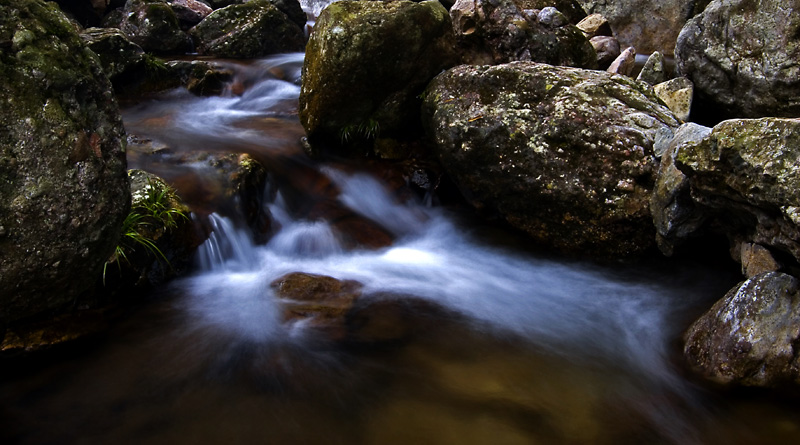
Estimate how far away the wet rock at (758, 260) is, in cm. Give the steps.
Edge pixels: (740, 265), (780, 265)
Physical span ≈ 28.7 cm
Apparent span = 780 - 740 = 40 px
Focal length ≈ 510 px
Distance from the camera = focal length × physical span / apparent span = 510 × 28.7 / 40 = 365.9 cm
